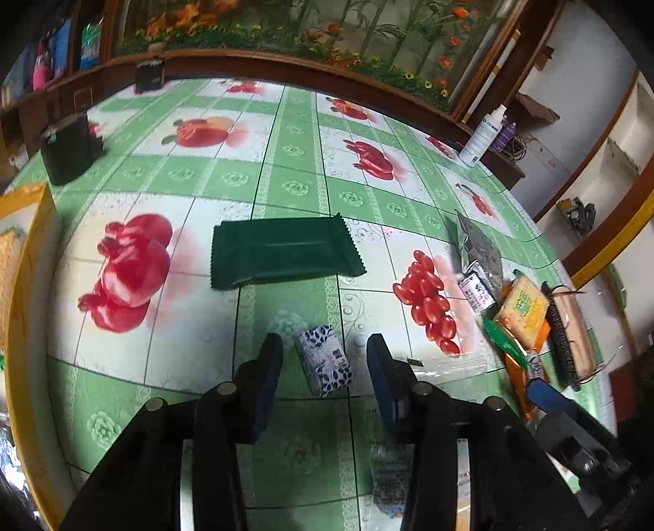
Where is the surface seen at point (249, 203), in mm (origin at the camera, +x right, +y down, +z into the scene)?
(-58, -55, 182)

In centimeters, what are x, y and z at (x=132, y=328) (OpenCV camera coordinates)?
(-10.5, 2.9, 10.5)

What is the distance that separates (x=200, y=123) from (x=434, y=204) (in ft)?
1.00

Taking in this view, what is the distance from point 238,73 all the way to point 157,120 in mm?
876

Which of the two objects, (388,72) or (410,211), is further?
(388,72)

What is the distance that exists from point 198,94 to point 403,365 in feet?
1.47

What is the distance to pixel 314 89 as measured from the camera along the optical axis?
89.3 cm

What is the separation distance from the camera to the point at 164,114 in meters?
0.23

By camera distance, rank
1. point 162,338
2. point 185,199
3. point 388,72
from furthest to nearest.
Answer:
point 388,72 → point 185,199 → point 162,338

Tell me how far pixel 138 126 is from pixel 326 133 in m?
0.25

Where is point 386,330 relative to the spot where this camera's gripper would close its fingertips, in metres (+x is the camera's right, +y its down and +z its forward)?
(0.040, 0.002, 0.026)

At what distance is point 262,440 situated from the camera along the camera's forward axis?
0.10 m

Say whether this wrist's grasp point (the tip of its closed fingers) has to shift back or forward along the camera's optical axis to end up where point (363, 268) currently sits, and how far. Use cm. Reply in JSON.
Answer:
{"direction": "forward", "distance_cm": 4.6}

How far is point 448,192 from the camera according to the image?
32.0cm

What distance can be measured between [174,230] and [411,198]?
24.2 cm

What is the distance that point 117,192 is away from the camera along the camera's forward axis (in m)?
0.15

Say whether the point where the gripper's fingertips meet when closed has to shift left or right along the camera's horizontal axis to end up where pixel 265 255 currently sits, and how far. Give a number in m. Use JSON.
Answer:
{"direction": "left", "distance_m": 0.037}

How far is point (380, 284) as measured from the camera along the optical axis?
0.18 m

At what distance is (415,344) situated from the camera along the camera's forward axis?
0.16m

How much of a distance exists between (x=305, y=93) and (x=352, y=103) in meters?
0.10

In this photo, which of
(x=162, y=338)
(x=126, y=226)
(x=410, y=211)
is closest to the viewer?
(x=162, y=338)

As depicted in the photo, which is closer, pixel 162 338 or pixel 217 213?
pixel 162 338

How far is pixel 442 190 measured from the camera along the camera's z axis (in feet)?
1.04

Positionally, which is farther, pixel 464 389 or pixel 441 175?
pixel 441 175

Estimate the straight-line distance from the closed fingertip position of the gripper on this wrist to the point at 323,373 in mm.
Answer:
19

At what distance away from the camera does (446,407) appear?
0.07 meters

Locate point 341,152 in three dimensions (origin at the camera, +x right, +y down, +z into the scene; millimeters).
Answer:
(20, -147, 277)
